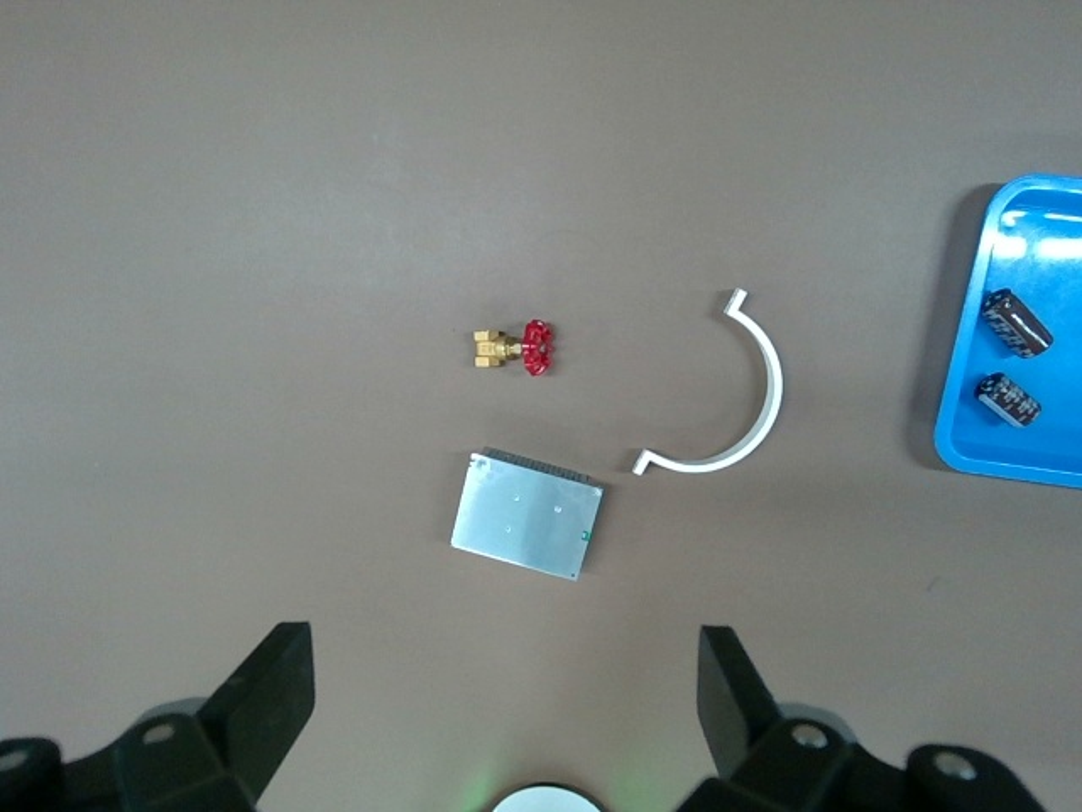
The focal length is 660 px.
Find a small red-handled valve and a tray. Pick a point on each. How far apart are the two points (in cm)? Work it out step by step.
Small red-handled valve: at (497, 347), depth ≈ 62.2 cm
Tray: at (1032, 235), depth ≈ 58.4 cm
Offset across the image ≈ 49.2 cm
Depth offset = 62.2 − 58.4 = 3.8 cm
Straight-line distance = √(offset across the image² + depth offset²) = √(49.2² + 3.8²) = 49.3 cm
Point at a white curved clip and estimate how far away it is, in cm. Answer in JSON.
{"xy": [685, 466], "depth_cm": 62.7}
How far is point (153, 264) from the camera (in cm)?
65.9
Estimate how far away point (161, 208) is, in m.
0.65
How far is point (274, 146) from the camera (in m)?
0.63
